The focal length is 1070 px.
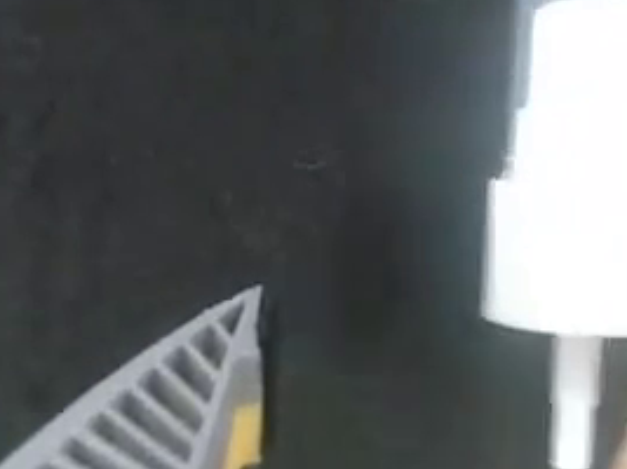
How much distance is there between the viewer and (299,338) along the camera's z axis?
14.4 cm

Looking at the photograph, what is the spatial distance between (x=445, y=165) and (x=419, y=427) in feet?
0.117

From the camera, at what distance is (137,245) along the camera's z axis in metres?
0.144

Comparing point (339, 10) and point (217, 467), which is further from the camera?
point (339, 10)

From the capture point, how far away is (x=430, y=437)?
145 mm

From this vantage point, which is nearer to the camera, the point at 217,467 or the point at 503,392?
the point at 217,467

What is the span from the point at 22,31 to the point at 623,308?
84 millimetres

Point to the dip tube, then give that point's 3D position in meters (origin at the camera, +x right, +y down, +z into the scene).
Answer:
(562, 425), at (0.031, 0.024, 0.132)

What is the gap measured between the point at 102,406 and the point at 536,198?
5.4 centimetres

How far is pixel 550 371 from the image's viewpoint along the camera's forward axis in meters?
0.143

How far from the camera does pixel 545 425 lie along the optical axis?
5.66 inches

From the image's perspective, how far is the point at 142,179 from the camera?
143 mm

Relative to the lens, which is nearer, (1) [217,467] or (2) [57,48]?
(1) [217,467]

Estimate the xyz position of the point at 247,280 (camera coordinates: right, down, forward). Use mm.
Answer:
(-9, 6, 144)

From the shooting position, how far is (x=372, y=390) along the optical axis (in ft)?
0.474

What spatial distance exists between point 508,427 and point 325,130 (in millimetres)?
47

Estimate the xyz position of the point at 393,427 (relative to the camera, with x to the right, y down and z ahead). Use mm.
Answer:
(11, 26, 145)

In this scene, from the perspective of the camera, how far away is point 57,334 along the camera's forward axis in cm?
14.6
